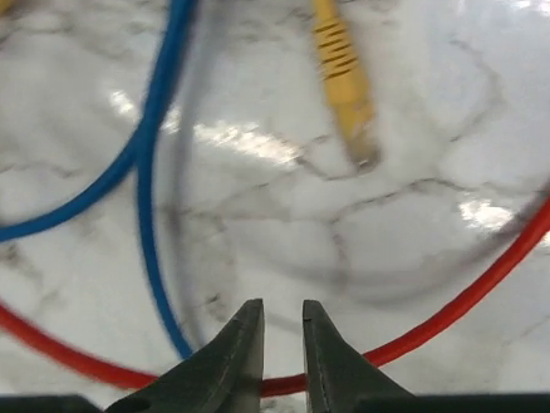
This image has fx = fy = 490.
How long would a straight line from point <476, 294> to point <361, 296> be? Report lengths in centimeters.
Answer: 3.9 centimeters
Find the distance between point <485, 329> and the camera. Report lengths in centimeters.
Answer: 16.6 centimeters
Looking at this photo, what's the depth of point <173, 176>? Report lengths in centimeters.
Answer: 17.4 centimeters
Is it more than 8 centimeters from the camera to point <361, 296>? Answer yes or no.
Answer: yes
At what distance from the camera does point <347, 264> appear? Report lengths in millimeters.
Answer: 170 millimeters
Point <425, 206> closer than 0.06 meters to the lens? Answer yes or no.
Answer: no
